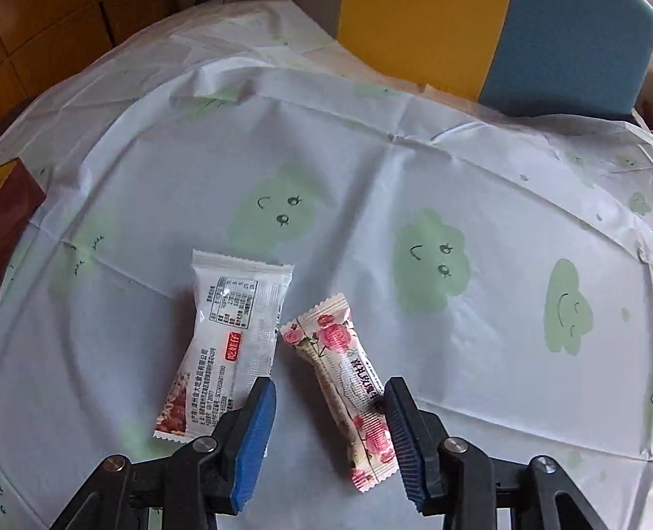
(1) Between the point at (x=367, y=311) and the white packet at pixel (x=229, y=338), which is at greater depth?
Solution: the point at (x=367, y=311)
(2) How far is the rose-print packet at pixel (x=341, y=384) from where the picture was taken?
Solution: about 0.119 m
(3) distance from camera to the point at (x=329, y=260)?
Solution: about 0.162 m
(4) What's the distance to the point at (x=478, y=272) from the camera position?
Solution: about 0.162 m
(5) What's the z-distance of the point at (x=161, y=485) from the camera?
Solution: about 0.056 m
(6) Measure the point at (x=534, y=311) to the rose-print packet at pixel (x=341, y=384), straight line.
Solution: about 0.120 m
(7) Give the range difference of the point at (x=400, y=251) relative to the point at (x=479, y=353).
Solution: about 0.027 m
(8) Is the gap between the camera and the point at (x=534, y=311) smaller than 0.1 m? True or false?
Solution: false
